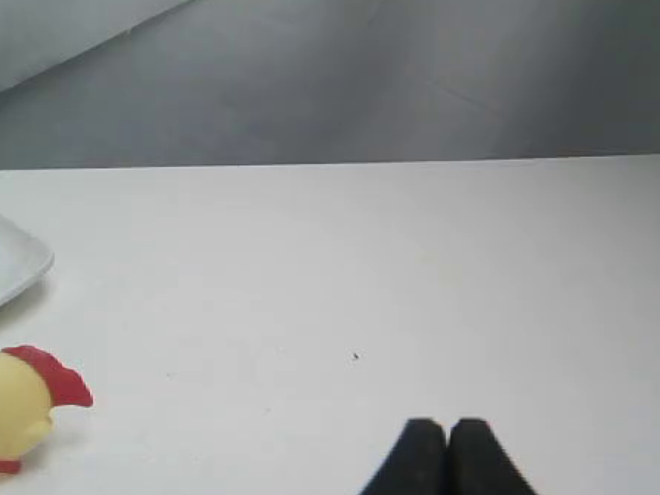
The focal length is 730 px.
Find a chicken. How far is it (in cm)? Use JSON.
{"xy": [16, 383], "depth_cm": 32.2}
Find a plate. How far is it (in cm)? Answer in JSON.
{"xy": [6, 260], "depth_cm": 49.6}
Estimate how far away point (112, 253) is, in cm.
52.4
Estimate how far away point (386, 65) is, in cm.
81.9
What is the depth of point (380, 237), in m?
0.551
